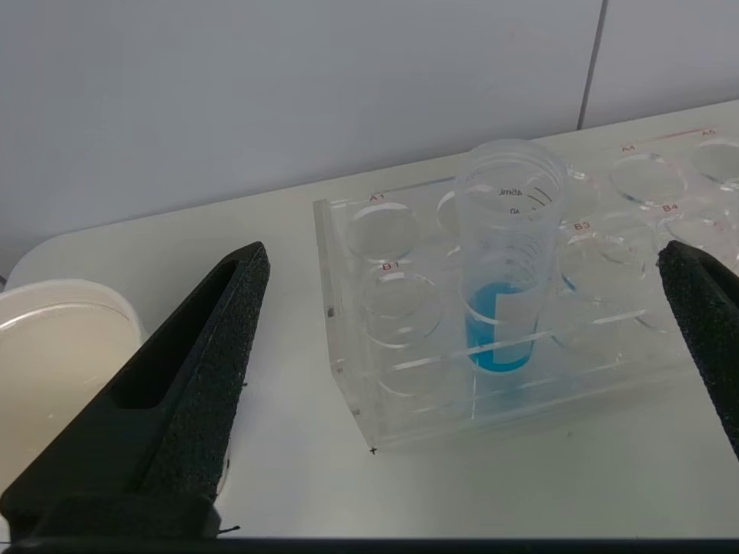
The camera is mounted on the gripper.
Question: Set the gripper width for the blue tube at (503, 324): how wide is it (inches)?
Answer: 1 inch.

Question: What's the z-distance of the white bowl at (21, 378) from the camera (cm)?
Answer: 18 centimeters.

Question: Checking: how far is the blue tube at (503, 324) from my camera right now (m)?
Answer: 0.17 meters.

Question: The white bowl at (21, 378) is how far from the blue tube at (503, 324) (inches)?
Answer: 7 inches.

